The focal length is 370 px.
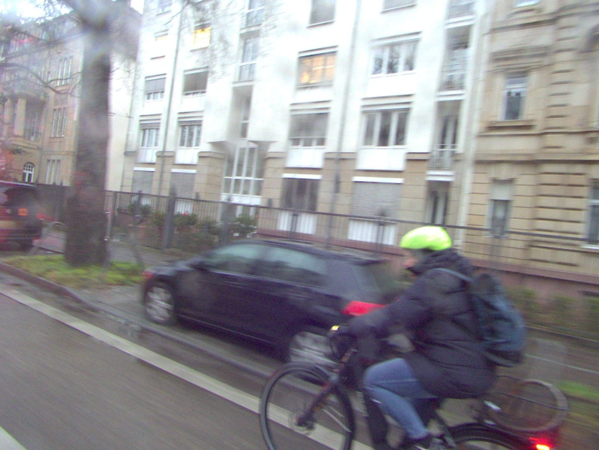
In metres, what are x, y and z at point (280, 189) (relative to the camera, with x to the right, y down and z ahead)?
(-0.89, -1.64, 17.92)

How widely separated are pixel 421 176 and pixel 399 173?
88cm

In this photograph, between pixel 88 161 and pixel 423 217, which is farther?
pixel 423 217

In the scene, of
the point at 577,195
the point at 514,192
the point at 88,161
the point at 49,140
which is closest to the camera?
the point at 88,161

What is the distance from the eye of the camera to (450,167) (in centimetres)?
1396

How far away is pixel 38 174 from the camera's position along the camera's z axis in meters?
31.6

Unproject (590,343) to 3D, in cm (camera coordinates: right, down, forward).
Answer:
(524, 204, 641)

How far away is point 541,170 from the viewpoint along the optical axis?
1199 centimetres

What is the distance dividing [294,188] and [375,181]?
4037mm

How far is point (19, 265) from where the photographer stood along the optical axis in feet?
26.0

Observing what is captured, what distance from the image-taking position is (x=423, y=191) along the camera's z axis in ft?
46.4

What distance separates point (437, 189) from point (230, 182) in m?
12.2

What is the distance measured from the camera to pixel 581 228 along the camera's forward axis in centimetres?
1122

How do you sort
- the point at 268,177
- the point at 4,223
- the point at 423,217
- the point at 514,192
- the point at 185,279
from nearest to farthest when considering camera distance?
the point at 185,279, the point at 4,223, the point at 514,192, the point at 423,217, the point at 268,177

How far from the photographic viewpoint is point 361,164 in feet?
52.2

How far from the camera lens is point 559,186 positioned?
11.7 m

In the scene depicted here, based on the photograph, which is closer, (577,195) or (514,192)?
(577,195)

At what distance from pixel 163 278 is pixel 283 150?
1316cm

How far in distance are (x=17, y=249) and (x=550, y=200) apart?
16473mm

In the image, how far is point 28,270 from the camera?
756 centimetres

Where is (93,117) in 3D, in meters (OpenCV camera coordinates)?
(-4.24, -2.12, 7.86)

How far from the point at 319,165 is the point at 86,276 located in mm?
11582

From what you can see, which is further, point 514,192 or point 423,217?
point 423,217
